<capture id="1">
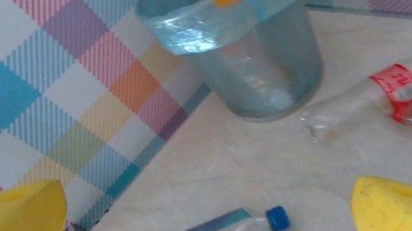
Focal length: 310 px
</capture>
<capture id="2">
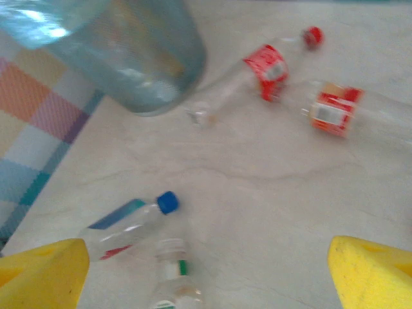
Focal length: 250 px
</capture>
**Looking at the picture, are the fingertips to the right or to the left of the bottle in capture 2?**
Right.

